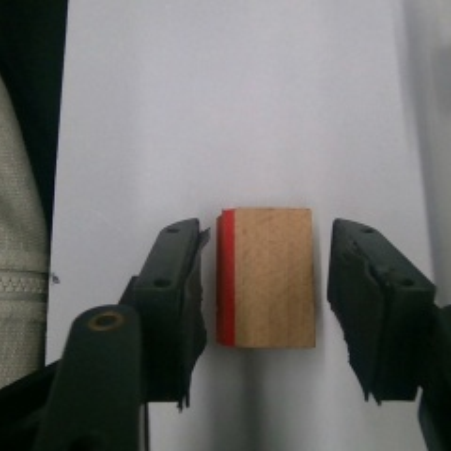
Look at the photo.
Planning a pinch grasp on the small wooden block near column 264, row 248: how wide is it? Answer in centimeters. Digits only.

2.4

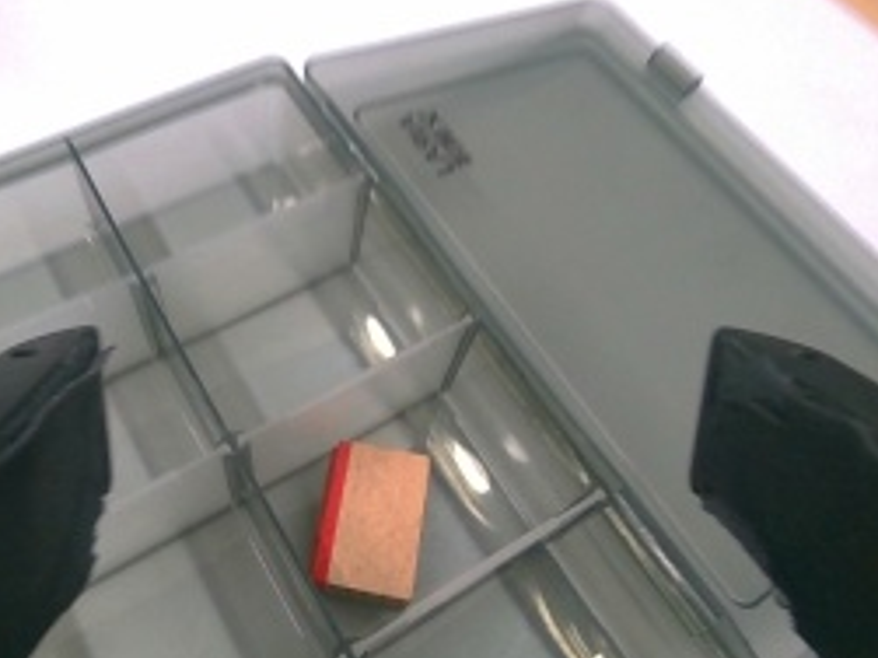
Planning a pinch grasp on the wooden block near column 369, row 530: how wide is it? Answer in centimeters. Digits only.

2.3

